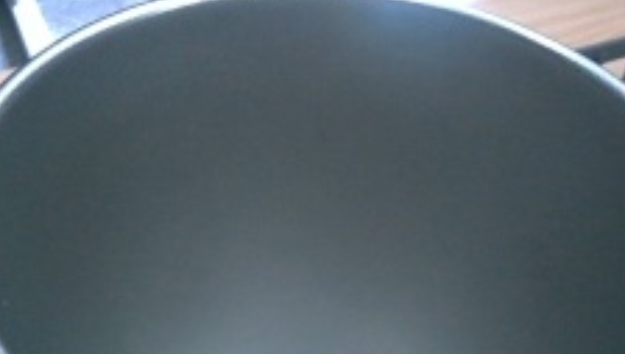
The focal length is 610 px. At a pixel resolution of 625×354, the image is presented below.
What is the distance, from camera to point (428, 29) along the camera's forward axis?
0.108 metres

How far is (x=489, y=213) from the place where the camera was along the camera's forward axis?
109 mm

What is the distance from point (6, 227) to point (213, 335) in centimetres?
6.4

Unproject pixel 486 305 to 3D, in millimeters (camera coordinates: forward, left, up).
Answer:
(110, -30, -22)

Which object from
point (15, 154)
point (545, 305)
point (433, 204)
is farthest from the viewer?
point (433, 204)

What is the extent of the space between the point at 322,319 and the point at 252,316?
0.052 ft

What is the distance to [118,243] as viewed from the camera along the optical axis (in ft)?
0.330

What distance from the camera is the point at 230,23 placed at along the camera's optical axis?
0.345 feet

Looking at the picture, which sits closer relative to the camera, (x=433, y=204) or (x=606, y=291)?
(x=606, y=291)

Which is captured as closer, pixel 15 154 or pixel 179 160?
pixel 15 154

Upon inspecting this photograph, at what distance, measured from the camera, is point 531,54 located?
0.326ft

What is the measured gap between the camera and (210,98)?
110 millimetres

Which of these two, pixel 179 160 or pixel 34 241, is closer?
pixel 34 241

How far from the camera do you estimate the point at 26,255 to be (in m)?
0.080

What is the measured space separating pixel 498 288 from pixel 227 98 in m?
0.058

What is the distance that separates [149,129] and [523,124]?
0.203ft

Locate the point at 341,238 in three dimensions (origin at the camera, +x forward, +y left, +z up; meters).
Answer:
(0.132, -0.006, -0.013)

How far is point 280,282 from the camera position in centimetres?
13.5

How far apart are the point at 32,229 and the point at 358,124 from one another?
2.56 inches

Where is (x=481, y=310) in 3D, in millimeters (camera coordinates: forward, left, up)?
(111, -29, -24)

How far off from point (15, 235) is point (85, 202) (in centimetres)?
1.5

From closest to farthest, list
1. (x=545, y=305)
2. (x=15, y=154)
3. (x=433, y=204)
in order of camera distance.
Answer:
(x=15, y=154)
(x=545, y=305)
(x=433, y=204)

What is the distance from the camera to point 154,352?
11.6 cm
